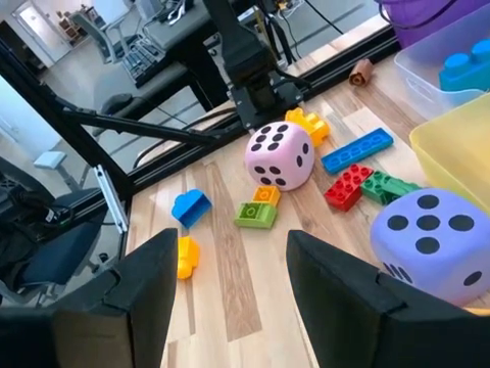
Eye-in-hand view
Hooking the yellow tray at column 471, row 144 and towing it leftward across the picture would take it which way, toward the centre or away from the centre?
toward the centre
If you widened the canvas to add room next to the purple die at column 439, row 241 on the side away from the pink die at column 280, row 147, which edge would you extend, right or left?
right
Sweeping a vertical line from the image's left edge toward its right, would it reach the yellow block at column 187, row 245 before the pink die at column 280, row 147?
yes
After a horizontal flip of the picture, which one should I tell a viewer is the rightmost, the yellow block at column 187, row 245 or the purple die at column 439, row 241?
the yellow block
